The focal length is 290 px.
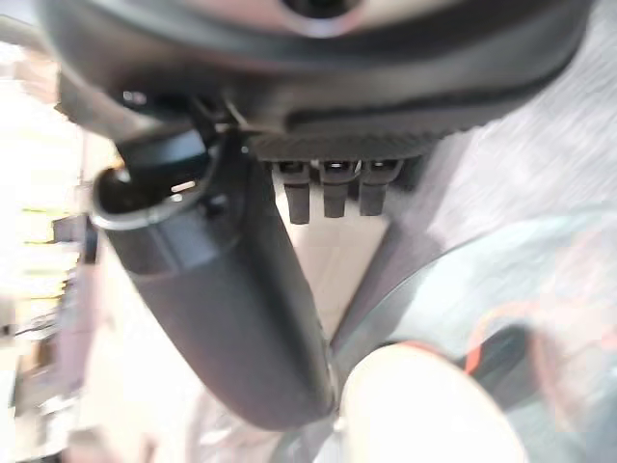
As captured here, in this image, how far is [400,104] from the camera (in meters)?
0.050

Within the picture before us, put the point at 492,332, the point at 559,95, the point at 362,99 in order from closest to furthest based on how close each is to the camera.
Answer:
the point at 362,99 < the point at 492,332 < the point at 559,95

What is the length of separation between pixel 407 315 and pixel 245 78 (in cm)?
27.3

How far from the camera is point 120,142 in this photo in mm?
53

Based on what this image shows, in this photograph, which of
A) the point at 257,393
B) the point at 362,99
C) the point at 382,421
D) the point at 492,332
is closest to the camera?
the point at 362,99

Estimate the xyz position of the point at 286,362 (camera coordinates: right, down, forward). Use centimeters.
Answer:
(-0.5, 3.3, 7.9)

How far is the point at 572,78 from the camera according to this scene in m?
0.424

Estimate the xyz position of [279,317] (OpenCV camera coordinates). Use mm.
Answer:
(-7, 19, 70)

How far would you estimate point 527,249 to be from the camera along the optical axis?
0.660 ft

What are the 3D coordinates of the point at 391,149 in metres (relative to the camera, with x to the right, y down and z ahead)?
(0.022, -0.023, 0.073)

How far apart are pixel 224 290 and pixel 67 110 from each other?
0.043m

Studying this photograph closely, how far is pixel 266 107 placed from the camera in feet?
0.166

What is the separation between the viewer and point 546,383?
0.613 ft

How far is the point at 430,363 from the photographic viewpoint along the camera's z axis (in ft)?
0.812

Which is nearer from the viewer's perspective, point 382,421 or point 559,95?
point 382,421

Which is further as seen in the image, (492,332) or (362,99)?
(492,332)

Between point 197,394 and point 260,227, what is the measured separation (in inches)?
23.67

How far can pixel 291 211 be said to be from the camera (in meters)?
0.146

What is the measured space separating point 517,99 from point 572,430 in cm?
22.7

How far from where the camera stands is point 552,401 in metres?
0.184

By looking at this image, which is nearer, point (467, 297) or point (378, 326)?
point (467, 297)

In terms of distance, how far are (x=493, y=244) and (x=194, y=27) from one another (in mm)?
245

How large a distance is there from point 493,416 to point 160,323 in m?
0.243
